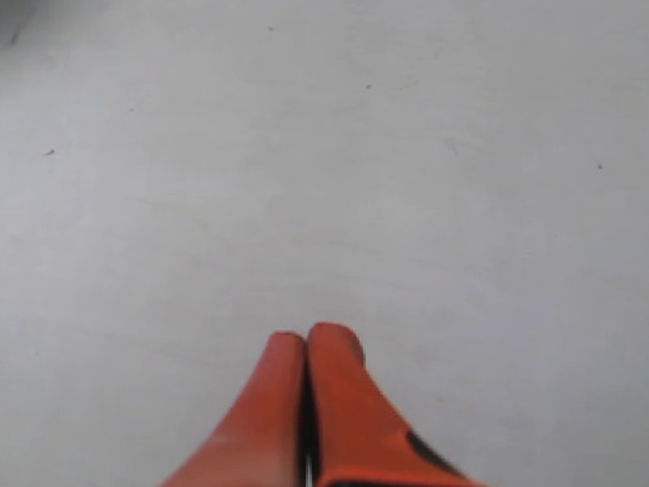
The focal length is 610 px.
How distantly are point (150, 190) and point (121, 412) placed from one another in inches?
3.50

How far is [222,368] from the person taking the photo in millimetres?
240

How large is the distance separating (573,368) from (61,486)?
19.6 cm

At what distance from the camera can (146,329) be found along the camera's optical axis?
246 mm

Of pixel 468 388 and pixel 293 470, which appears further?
pixel 468 388

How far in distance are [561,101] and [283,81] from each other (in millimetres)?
111

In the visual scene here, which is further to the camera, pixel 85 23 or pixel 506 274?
pixel 85 23

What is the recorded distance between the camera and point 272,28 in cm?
26.1

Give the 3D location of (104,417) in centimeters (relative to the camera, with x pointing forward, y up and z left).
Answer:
(24.2, -6.7, 8.6)

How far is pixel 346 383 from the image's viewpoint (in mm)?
95

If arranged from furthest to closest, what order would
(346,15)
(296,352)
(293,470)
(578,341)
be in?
(346,15) > (578,341) > (296,352) > (293,470)

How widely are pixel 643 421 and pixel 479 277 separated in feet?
0.237

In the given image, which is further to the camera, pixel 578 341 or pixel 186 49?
pixel 186 49

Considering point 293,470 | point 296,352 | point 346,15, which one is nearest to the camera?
point 293,470

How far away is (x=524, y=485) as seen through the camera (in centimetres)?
22.3

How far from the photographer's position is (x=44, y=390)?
246mm

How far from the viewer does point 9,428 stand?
0.803ft

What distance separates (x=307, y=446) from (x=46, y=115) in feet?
0.723

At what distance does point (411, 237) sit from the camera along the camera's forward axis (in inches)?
9.48

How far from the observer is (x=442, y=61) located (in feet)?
0.824

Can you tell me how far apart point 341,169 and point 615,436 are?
5.41 inches

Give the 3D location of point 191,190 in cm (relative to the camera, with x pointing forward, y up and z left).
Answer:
(25.3, 2.2, 5.5)

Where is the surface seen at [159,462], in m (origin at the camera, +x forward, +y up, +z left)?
(0.237, -0.083, 0.063)
